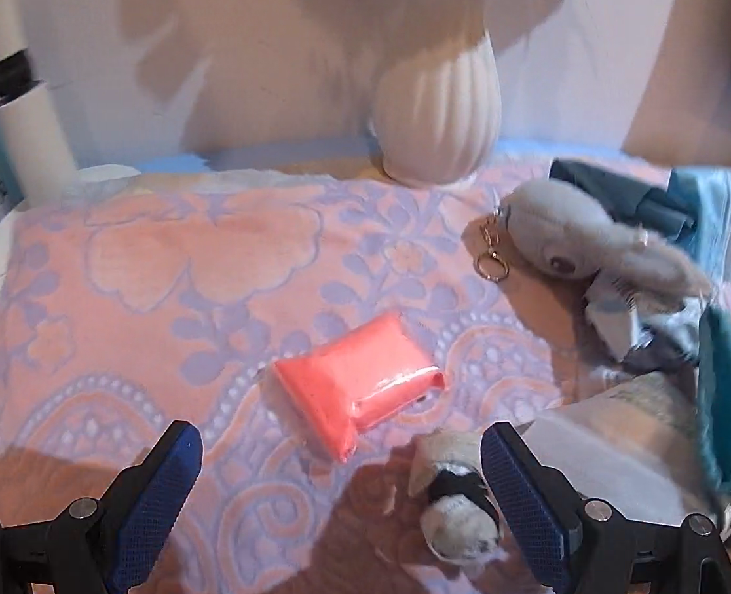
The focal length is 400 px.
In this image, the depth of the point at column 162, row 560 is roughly 11.3 cm.
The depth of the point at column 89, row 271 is 18.7 cm.
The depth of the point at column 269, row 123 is 32.0 cm.
